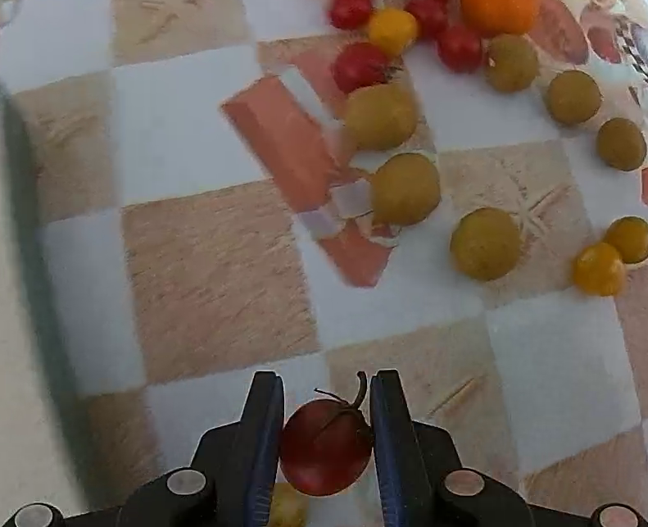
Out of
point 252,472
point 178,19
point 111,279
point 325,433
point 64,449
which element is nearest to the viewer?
point 252,472

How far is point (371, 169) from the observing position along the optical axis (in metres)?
0.194

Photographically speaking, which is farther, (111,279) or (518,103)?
(518,103)

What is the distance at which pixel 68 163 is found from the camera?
0.591ft

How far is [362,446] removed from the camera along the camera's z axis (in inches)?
4.35

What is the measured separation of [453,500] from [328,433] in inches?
1.69

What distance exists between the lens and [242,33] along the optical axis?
204 millimetres

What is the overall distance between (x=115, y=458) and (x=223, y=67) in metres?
0.158

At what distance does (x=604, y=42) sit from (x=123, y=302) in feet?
0.898

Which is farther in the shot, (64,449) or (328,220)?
(328,220)

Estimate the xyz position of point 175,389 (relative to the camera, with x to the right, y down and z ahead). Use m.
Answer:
(-0.051, 0.043, 0.165)

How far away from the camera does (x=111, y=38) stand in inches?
7.74

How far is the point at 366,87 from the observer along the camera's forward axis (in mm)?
182

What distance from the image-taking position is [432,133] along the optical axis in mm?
201

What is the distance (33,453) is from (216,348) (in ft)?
0.258

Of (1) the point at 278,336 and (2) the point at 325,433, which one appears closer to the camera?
(2) the point at 325,433

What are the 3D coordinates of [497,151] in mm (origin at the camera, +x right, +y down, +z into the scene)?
(74, -48, 203)

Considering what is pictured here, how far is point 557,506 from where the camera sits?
0.168 metres

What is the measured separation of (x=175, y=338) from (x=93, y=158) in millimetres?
79

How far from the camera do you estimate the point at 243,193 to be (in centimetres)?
18.5

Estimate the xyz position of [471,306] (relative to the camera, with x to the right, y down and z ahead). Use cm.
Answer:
(5.5, 1.6, 18.4)

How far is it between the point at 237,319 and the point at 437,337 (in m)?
0.072

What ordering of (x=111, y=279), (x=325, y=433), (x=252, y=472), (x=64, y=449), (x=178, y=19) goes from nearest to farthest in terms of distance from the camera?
(x=252, y=472) < (x=325, y=433) < (x=64, y=449) < (x=111, y=279) < (x=178, y=19)
